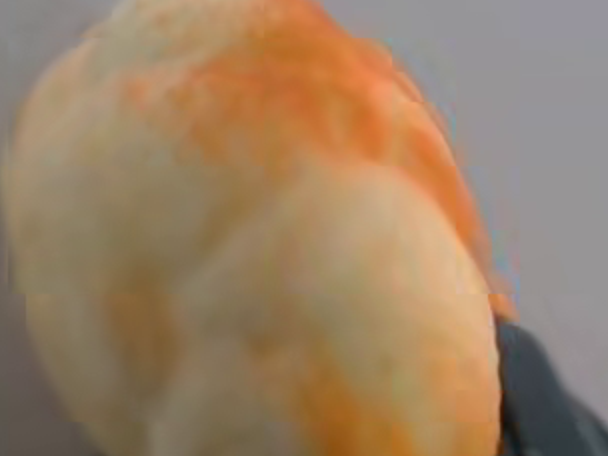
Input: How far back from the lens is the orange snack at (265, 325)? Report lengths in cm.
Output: 5.5cm
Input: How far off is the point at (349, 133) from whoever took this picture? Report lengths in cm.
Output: 6.3cm
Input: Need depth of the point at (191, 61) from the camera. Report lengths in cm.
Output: 6.5cm
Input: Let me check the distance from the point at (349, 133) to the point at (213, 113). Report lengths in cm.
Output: 1.1cm
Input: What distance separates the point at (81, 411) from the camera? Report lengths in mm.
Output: 62mm
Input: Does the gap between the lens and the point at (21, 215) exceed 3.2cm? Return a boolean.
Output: true
